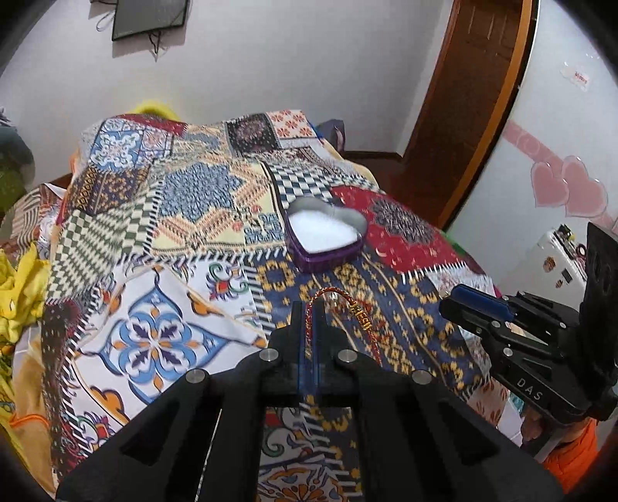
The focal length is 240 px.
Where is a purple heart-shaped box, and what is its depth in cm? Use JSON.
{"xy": [308, 262], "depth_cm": 24.5}
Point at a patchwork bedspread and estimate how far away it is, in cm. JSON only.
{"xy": [174, 274], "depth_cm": 20.9}
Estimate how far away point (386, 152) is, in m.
2.036
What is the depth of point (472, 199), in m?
1.004
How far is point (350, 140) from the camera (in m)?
1.754
